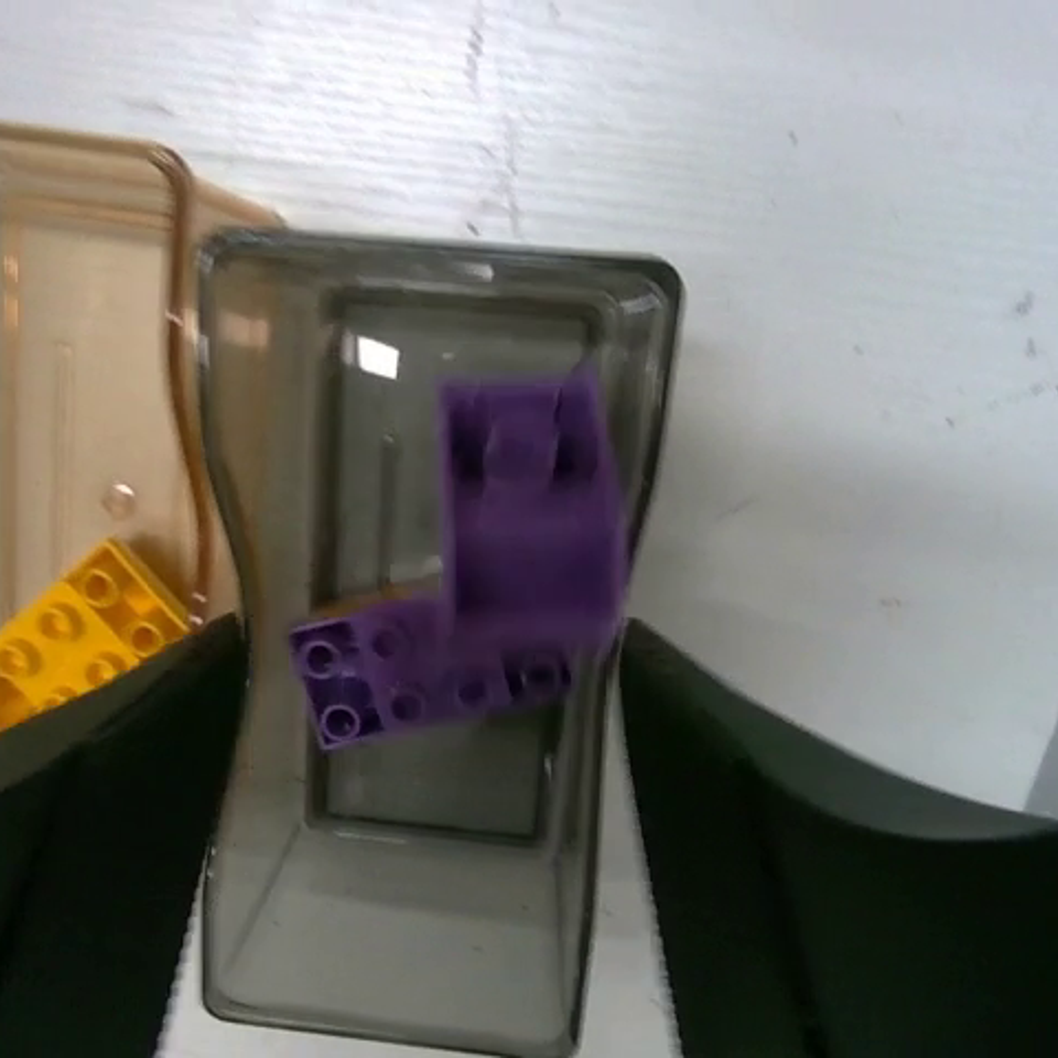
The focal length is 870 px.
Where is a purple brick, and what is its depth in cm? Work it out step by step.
Location: (532, 494)
Edges: (444, 511), (623, 509)
Size in the image = √((623 − 444)² + (511 − 509)²) = 179 px
Actual size ≈ 3.3 cm
Distance = focal length × actual size / size in the image = 870 × 3.3 / 179 = 16.0 cm
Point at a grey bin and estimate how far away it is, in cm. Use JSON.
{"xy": [400, 882], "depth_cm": 22.0}
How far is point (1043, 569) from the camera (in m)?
0.207
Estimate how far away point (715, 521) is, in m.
0.211
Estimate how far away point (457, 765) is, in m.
0.233
